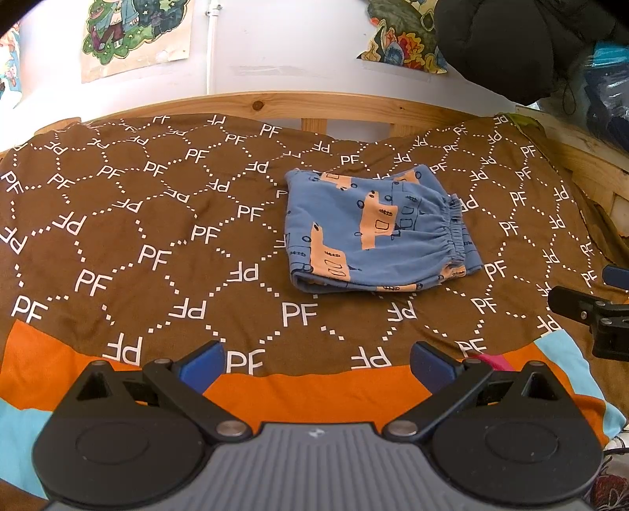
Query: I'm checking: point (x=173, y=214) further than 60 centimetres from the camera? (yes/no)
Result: No.
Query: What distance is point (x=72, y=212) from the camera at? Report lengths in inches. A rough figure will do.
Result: Its depth is about 9 inches.
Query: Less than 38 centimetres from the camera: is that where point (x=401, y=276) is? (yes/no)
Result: Yes.
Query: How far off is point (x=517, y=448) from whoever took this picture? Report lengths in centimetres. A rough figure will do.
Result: About 4 centimetres from the camera.
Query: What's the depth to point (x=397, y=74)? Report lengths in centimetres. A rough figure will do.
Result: Somewhere near 54 centimetres.
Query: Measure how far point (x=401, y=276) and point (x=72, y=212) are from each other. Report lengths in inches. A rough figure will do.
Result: That's roughly 14 inches.
